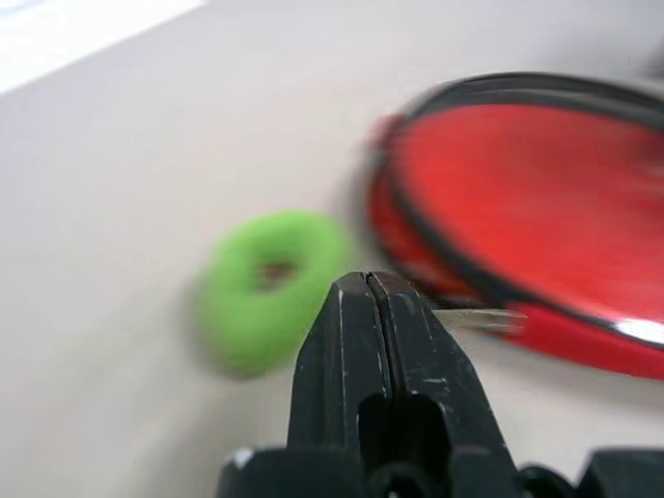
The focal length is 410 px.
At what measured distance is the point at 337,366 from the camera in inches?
2.54

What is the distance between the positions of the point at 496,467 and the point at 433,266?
112 millimetres

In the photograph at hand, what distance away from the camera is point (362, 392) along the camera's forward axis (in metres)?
0.061

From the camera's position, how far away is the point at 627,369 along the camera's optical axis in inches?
5.45

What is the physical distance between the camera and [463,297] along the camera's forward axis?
155 millimetres

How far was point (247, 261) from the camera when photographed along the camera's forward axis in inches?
6.48

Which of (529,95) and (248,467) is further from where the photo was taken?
(529,95)

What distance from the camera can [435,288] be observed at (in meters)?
0.161

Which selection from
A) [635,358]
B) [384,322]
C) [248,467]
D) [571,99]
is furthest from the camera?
[571,99]

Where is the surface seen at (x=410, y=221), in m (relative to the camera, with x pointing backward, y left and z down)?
(-0.177, -0.034, -0.013)

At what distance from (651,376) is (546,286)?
44 millimetres

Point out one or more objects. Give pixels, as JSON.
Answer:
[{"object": "green ring", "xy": [272, 284]}]

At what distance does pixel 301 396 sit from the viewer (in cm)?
6.4

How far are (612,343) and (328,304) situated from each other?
11.0 cm

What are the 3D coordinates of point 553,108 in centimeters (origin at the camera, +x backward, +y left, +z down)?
(-23.4, -12.8, -8.3)

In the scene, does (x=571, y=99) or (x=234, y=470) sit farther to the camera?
(x=571, y=99)

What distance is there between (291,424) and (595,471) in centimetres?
4.0

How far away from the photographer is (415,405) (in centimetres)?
6.1
